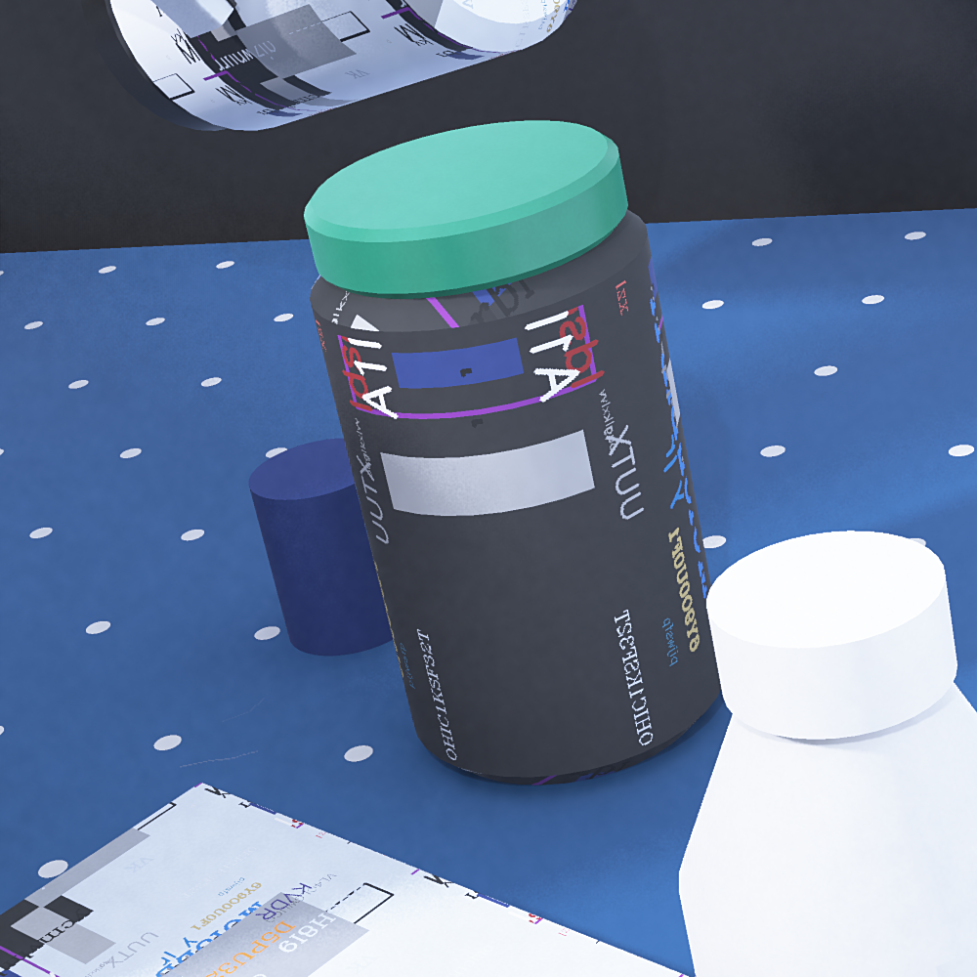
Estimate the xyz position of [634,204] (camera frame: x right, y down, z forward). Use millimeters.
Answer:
(53, -102, 888)

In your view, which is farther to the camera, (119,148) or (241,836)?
(119,148)

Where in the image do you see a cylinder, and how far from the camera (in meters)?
(319, 550), 0.600 meters

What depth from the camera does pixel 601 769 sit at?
1.747 feet

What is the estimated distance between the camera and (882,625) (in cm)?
29.9

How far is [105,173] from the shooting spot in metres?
0.974

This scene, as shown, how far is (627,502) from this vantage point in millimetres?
512

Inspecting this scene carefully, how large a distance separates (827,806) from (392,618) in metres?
0.243

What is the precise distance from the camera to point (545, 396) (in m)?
0.495

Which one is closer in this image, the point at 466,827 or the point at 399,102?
the point at 466,827

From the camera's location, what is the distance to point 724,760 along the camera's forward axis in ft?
1.049

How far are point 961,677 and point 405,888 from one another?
13.7 cm

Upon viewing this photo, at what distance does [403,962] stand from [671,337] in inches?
12.86

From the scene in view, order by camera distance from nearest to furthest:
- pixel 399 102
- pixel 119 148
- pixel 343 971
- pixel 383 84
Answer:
pixel 343 971, pixel 383 84, pixel 399 102, pixel 119 148

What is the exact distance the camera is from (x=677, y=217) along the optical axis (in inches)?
34.78

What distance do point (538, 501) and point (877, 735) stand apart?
0.669 feet

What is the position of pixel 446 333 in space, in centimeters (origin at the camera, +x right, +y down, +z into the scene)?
(-0.8, -3.1, 48.8)

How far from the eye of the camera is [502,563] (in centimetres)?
50.9
